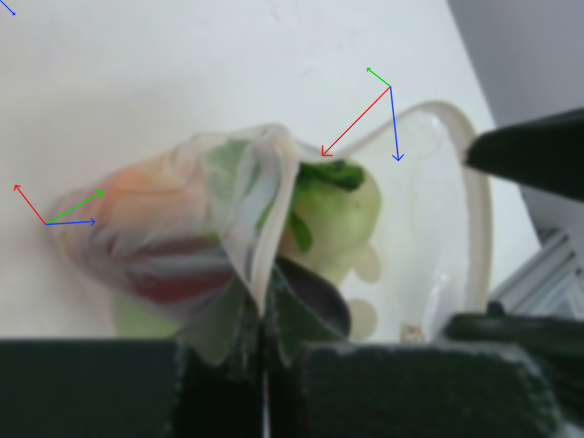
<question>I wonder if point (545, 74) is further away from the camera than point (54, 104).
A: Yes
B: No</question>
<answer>A</answer>
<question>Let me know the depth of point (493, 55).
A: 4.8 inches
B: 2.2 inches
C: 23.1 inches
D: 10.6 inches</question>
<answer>C</answer>
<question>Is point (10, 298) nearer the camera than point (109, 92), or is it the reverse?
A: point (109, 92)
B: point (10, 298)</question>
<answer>B</answer>
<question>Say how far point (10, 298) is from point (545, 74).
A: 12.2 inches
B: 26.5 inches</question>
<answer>B</answer>
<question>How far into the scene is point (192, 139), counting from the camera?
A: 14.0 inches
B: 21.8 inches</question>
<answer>A</answer>
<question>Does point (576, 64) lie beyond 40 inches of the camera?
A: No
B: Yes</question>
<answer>A</answer>
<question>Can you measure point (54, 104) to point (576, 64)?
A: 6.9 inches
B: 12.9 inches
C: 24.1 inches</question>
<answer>C</answer>
